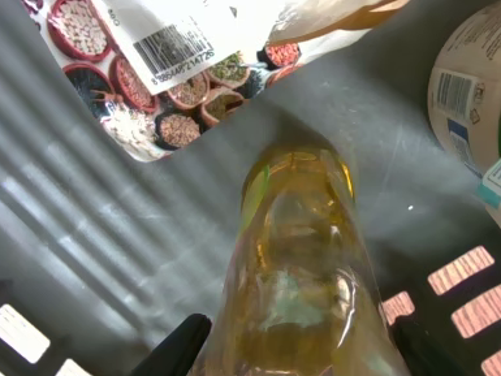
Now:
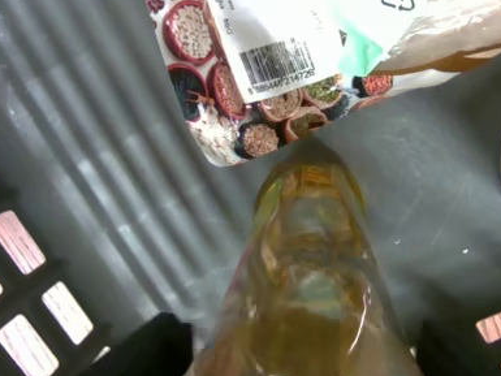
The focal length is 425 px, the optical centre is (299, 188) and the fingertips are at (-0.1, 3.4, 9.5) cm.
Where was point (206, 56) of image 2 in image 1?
[103, 51]
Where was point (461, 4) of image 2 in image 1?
out of view
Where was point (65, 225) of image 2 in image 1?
[1, 246]
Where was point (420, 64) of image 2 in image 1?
[324, 26]
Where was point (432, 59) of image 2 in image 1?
[336, 19]
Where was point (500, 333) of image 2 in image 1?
[450, 283]
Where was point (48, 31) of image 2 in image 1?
out of view
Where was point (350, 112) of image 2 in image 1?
[267, 86]
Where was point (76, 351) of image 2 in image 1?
[33, 371]
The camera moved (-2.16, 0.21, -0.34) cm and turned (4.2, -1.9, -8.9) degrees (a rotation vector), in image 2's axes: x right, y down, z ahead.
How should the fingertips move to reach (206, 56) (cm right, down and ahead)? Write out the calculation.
Match in image 1: (103, 51)
Lens distortion: small
With the camera's turn undone = (103, 51) rotated by (-4.2, 1.9, 8.9) degrees = (144, 60)
Parallax in x = 144 - 206 = -62 px
Pixels from centre = 144 - 299 = -155 px
Depth = (focal length · move right - pixels from centre · move ahead) / parallax = (425 · (-2.16) - (-155) · (-0.34)) / (-62) = (-918 - 52.7) / (-62) = -970.7 / (-62) = 15.7 cm
Right of the camera = (x - centre x) · depth / focal length = (206 - 299) · 15.7 / 425 = -3.4 cm
Down from the camera = (y - centre y) · depth / focal length = (56 - 188) · 15.7 / 425 = -4.9 cm
Offset = (right, down, depth) - fingertips = (-3.4, -4.9, 15.7) - (-0.1, 3.4, 9.5) = (-3.3, -8.3, 6.2) cm
Would the fingertips close on that exact spot? no
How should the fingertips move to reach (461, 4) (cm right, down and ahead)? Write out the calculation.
Match in image 1: out of view, so can't triangulate
Depth by eye ≈ 13.0 cm
Right of the camera = (x - centre x) · depth / focal length = (461 - 299) · 13.0 / 425 = 5.0 cm
Down from the camera = (y - centre y) · depth / focal length = (4 - 188) · 13.0 / 425 = -5.6 cm
Offset = (right, down, depth) - fingertips = (5.0, -5.6, 13.0) - (-0.1, 3.4, 9.5) = (5.1, -9.0, 3.5) cm
Would the fingertips close on that exact spot? no
